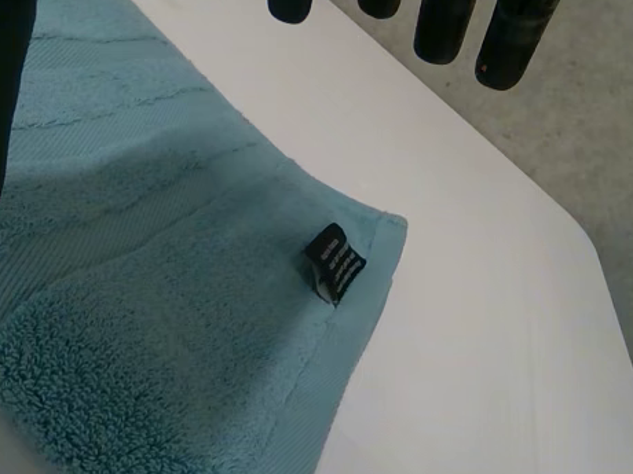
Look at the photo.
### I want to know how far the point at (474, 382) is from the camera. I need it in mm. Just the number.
293

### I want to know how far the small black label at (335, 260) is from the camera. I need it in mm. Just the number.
242

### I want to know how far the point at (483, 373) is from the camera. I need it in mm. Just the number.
305

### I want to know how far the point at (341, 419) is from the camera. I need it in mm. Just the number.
213

